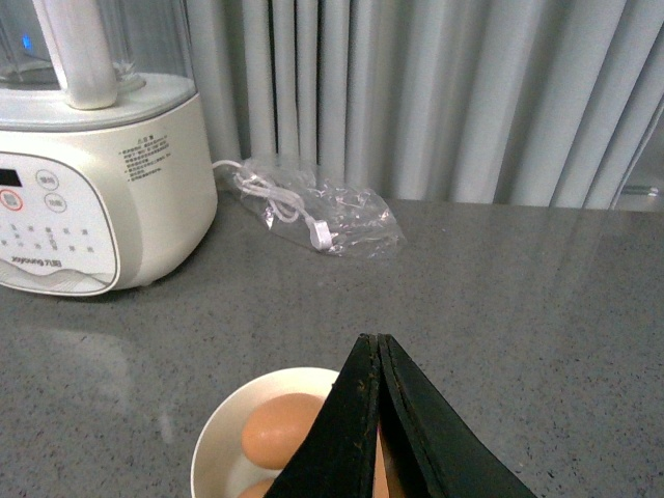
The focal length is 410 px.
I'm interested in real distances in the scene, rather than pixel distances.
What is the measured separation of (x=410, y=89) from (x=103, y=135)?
0.39m

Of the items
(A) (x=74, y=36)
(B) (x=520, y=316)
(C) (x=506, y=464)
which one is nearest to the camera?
(C) (x=506, y=464)

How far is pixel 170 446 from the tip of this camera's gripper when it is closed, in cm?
23.2

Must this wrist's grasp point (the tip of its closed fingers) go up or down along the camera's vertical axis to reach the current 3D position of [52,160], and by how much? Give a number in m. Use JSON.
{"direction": "up", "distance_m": 0.090}

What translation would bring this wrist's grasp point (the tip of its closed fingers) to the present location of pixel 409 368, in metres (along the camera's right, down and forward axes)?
(0.008, 0.001, -0.016)

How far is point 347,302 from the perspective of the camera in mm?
404

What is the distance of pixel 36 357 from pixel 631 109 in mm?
708

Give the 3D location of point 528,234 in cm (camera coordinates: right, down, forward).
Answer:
(25.2, -2.5, 52.9)

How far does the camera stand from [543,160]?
0.58m

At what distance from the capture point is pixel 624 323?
388 mm

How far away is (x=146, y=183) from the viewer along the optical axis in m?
0.35

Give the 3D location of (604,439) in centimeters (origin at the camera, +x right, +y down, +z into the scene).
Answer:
(18.9, 12.9, 28.4)

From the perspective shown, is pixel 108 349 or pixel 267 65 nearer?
pixel 108 349

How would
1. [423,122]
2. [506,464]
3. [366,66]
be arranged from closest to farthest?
[506,464] → [366,66] → [423,122]

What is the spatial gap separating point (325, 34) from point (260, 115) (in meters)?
0.13

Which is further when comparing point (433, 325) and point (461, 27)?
point (461, 27)

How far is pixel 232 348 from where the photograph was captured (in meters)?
0.35

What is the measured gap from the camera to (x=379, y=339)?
0.318 ft

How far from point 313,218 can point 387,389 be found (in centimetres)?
41.5

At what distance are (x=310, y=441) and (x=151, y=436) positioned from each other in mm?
262

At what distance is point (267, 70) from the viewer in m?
0.52

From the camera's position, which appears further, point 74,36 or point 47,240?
point 47,240

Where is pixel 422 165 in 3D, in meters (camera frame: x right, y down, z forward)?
(0.130, -0.128, 0.597)

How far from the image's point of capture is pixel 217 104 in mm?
545

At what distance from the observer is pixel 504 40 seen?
1.634ft

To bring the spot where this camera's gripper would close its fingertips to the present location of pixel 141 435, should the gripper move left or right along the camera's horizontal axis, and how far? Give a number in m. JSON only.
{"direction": "left", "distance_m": 0.138}

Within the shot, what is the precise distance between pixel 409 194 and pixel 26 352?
49.8 cm
